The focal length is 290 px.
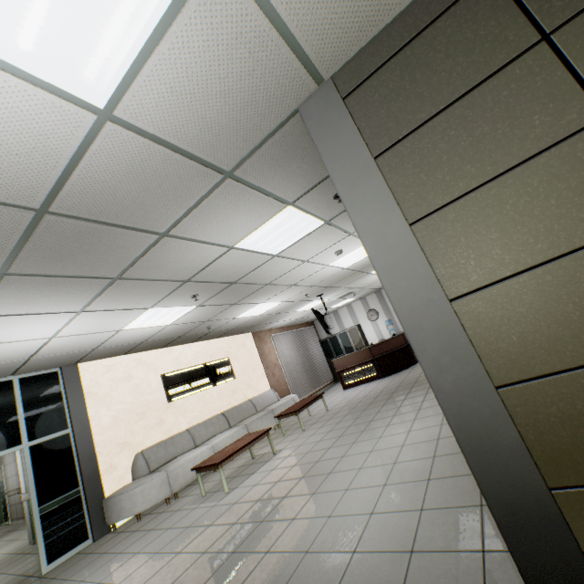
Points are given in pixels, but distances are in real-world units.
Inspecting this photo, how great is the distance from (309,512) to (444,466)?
1598mm

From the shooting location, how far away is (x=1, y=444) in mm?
4965

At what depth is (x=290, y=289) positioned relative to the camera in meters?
7.19

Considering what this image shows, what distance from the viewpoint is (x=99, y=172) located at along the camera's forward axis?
2016 millimetres

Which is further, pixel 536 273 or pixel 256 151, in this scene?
pixel 256 151

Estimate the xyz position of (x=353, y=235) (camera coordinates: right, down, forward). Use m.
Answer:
(1.11, -1.01, 5.26)

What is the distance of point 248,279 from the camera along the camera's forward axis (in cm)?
531

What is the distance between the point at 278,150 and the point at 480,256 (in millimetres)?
1763

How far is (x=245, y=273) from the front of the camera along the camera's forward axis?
4.95m

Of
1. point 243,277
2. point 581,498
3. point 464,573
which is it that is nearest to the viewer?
point 581,498

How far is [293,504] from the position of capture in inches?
146

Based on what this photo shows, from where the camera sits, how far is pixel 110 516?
17.9 ft

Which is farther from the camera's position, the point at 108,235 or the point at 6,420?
the point at 6,420

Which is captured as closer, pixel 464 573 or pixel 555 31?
pixel 555 31

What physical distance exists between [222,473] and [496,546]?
4360 millimetres

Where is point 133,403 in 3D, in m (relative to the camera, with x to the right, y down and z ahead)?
(-3.70, 2.61, 6.82)

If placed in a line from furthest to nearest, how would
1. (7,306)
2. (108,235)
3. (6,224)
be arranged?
(7,306) > (108,235) > (6,224)

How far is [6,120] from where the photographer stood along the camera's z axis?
59.8 inches

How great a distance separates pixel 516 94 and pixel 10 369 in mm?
7332

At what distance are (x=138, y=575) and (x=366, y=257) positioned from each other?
6.59 metres

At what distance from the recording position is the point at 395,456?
3.89 meters

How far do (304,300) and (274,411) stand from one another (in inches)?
139

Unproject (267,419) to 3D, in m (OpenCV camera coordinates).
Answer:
(-0.72, 3.78, 8.66)
